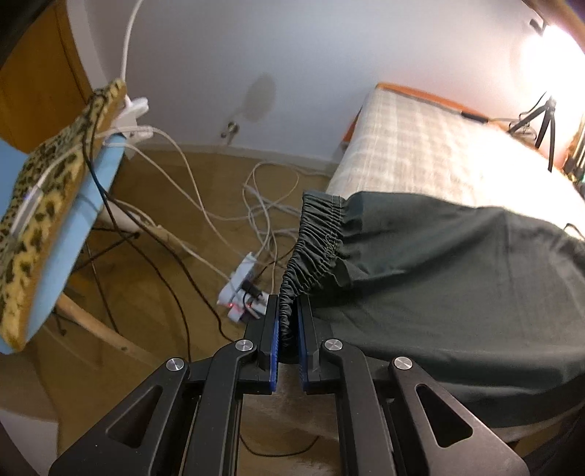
The surface at column 116, row 126 sits ten inches from the camera.
The surface at column 376, row 292 is at a depth of five inches.
The estimated distance from the waistband near column 318, row 234 to the surface at column 125, row 261 is thirty-one inches.
From the viewpoint of this photo, the waistband near column 318, row 234 is six inches away.
The surface at column 125, row 261 appears at a camera distance of twenty-five inches.
